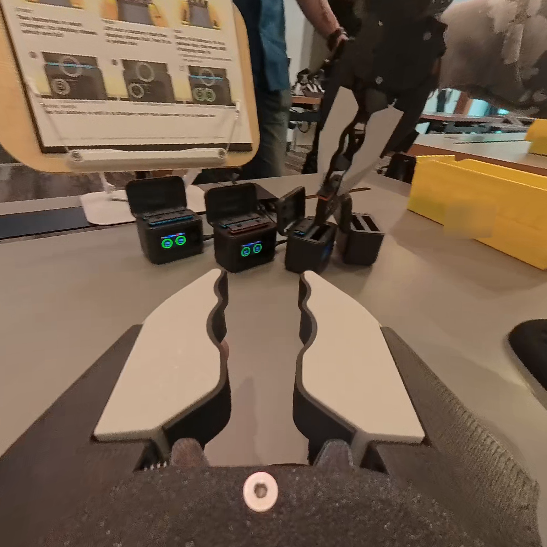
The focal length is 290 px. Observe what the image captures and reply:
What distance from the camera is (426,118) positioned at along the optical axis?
9.687 ft

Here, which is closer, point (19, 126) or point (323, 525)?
point (323, 525)

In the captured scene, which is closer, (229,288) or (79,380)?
(79,380)

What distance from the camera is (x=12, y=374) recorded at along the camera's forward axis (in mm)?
211

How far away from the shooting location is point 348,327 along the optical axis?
0.093 m

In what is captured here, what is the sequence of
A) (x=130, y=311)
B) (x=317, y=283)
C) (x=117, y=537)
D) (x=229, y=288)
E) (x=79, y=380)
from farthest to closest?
(x=229, y=288), (x=130, y=311), (x=317, y=283), (x=79, y=380), (x=117, y=537)

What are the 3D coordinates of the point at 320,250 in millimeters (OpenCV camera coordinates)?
(56, -25, 347)

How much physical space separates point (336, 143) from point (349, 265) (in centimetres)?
16.1

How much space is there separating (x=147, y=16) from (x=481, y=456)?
55.1cm

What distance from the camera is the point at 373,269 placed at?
0.399 metres

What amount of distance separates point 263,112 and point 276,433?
107.6cm

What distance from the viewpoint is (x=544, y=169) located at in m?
0.597

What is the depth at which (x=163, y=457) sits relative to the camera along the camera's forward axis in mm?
60

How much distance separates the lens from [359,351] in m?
0.083

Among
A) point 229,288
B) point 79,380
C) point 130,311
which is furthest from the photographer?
point 229,288

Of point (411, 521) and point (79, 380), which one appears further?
point (79, 380)

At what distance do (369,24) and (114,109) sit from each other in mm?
317

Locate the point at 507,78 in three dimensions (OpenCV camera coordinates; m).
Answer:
(0.213, -0.175, 0.283)

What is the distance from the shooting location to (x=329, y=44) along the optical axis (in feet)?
3.863

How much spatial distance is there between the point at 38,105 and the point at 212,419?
457 millimetres

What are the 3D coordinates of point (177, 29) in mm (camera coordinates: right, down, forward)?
(-133, -333, 421)

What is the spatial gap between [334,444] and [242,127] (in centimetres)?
49.7

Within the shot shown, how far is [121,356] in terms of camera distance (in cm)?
7.7
